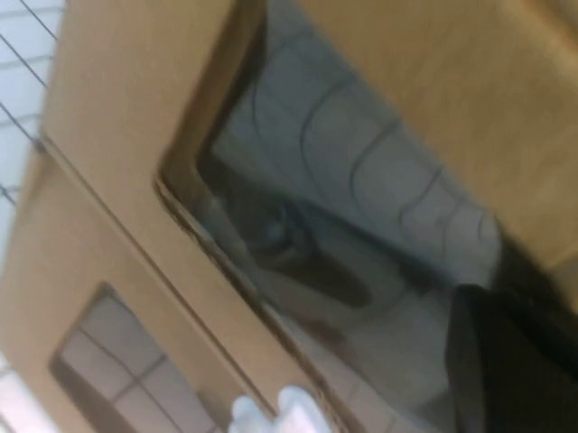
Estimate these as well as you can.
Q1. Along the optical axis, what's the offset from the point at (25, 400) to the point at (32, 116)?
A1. 12.0cm

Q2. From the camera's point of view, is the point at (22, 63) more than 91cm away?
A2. No

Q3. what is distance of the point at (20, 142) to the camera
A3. 39.6cm

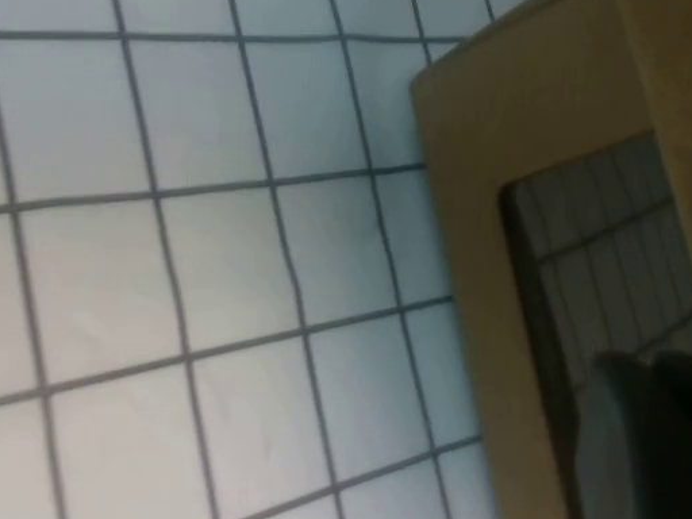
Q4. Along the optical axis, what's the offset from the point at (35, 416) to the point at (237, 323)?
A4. 4.1cm

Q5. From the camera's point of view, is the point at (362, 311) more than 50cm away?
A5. No

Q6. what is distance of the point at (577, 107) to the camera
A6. 25.5cm

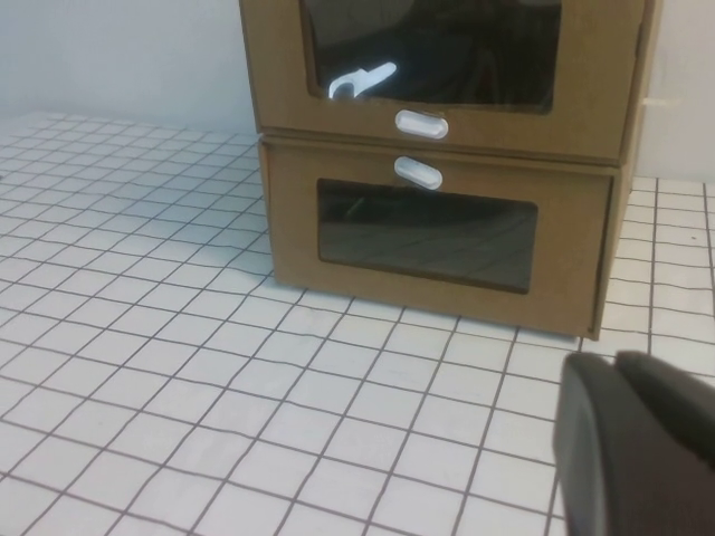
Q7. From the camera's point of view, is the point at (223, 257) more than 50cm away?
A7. Yes

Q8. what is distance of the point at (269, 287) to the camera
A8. 62.7cm

